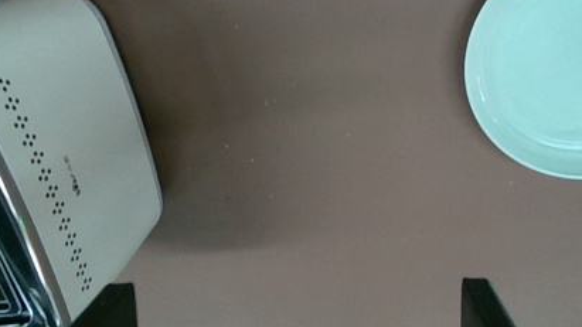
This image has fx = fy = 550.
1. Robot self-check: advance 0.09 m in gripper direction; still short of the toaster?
Yes.
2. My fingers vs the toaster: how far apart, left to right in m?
0.193 m to the left.
